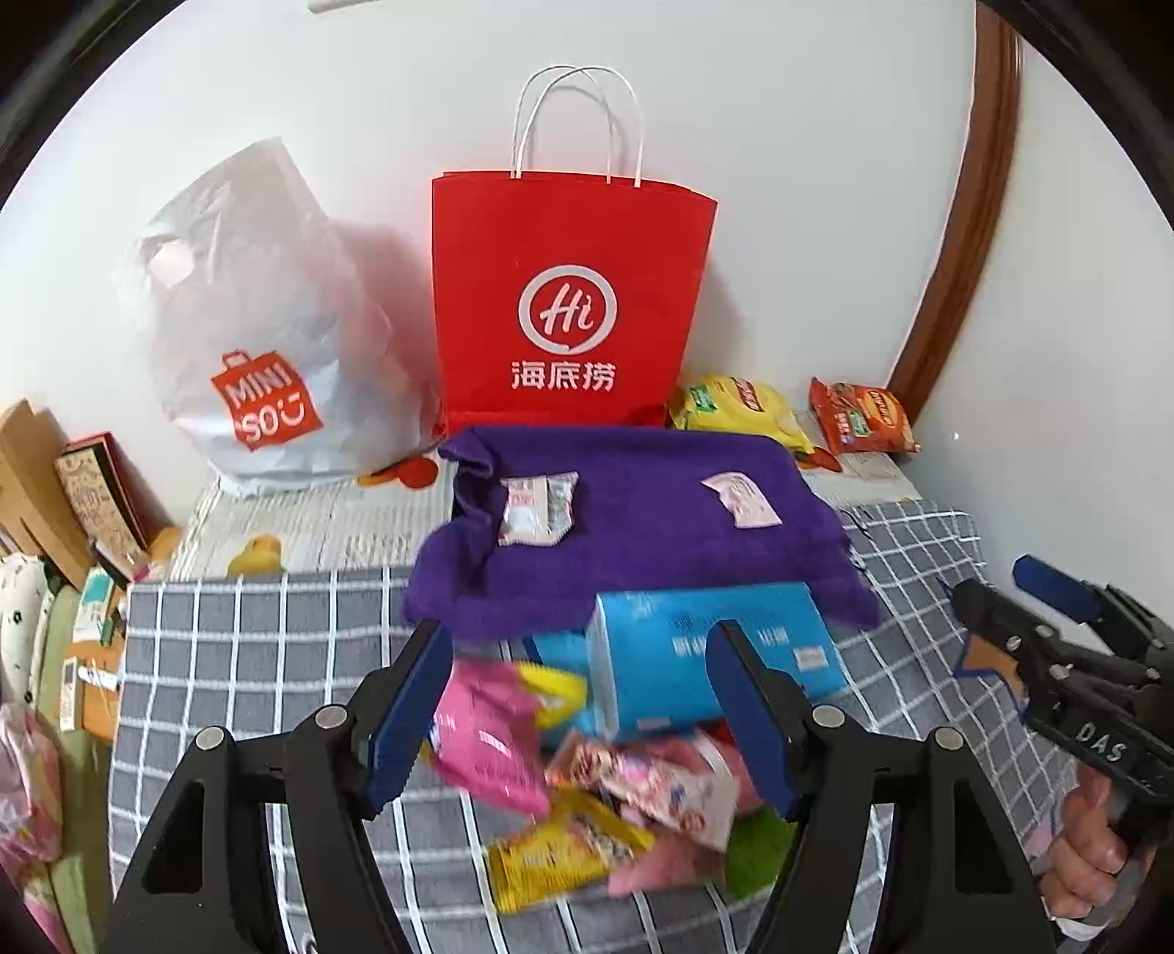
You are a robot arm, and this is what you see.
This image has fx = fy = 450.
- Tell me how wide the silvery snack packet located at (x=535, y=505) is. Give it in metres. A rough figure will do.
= 0.06
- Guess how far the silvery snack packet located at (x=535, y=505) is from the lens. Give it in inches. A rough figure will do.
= 15
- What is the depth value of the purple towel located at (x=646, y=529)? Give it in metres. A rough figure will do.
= 0.39
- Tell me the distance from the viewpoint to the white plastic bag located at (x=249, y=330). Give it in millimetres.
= 253
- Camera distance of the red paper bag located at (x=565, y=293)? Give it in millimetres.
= 349
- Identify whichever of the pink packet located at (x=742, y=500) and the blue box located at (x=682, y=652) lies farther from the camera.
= pink packet
